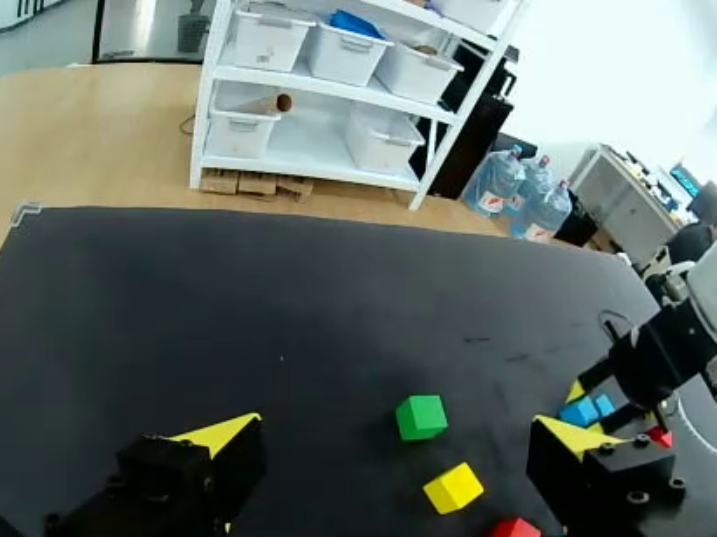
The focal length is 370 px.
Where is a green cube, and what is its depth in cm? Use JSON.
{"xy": [419, 414], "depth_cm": 28.6}
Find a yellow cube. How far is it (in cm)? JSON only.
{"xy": [454, 489], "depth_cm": 24.9}
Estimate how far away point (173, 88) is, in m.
1.877
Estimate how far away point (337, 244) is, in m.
0.420
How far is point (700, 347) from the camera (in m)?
0.230
